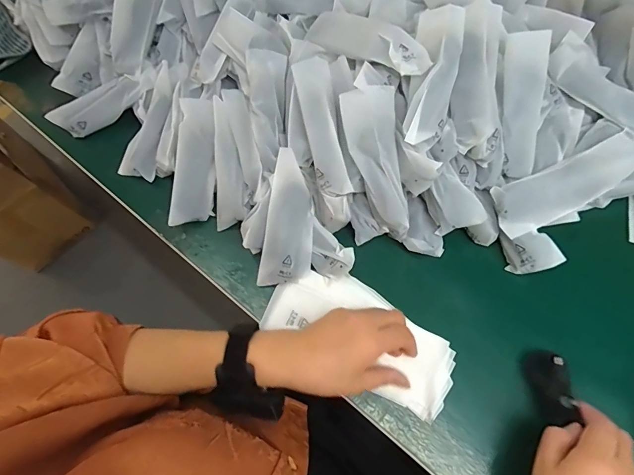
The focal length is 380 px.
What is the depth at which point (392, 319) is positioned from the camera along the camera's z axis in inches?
14.56

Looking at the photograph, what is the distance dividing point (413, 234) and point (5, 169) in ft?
3.59

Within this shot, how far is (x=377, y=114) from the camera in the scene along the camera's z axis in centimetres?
40.2

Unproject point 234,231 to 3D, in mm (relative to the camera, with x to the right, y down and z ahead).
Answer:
(-101, -8, 468)

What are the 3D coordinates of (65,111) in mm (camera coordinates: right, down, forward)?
(-341, -171, 515)

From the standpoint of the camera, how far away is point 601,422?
32.7 cm

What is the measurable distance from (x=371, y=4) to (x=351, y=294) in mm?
349

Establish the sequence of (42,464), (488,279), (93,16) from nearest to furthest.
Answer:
(42,464), (488,279), (93,16)

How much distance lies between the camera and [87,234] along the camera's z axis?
53.72 inches

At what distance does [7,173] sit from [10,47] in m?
0.53

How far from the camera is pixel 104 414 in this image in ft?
0.93

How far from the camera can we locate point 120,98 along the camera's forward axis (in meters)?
0.51

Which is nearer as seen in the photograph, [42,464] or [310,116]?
[42,464]

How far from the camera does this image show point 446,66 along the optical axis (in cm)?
38.9

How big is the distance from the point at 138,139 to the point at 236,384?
33.7 centimetres

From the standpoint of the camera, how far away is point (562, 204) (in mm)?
421

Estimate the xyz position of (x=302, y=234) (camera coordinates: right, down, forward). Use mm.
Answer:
(-16, -4, 435)

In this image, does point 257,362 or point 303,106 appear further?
point 303,106

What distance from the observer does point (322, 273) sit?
436 mm

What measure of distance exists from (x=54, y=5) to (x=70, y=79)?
10.6cm

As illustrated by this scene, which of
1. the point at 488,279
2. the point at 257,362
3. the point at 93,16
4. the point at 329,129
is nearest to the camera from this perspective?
the point at 257,362

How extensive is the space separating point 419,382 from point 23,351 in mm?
354

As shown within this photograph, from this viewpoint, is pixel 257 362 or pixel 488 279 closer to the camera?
pixel 257 362
